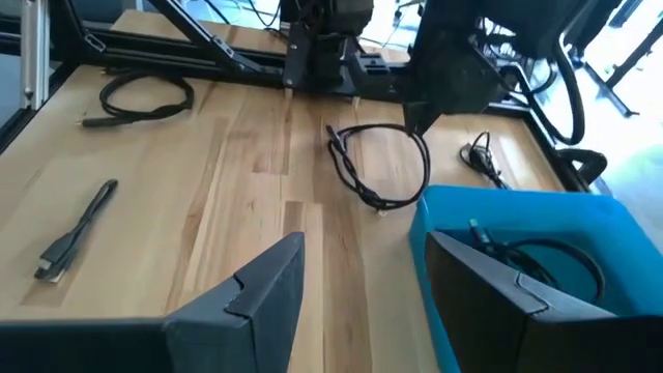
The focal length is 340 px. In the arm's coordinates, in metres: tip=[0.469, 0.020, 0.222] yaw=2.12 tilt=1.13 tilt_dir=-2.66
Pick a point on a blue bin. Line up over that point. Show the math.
Blue bin: at (539, 224)
Spot straight below the gripper: below the image
Error right in the image ~ 0.277 m
Error up in the image ~ 0.200 m
Image right, in the arm's axes = (cos(yaw), sin(yaw)) = (cos(2.12), sin(2.12)) = (-0.522, 0.853)
Image up, in the arm's axes = (-sin(yaw), cos(yaw)) = (-0.853, -0.522)
Move = error right * image right + error up * image up = 0.277 * (-0.522, 0.853) + 0.200 * (-0.853, -0.522) = (-0.315, 0.132) m
New position = tip + move = (0.469, 0.020) + (-0.315, 0.132) = (0.154, 0.152) m
Length of the move = sqrt((-0.315)**2 + 0.132**2) = 0.342 m
Already lined up (within 0.02 m)? 0.342 >= 0.02, so no
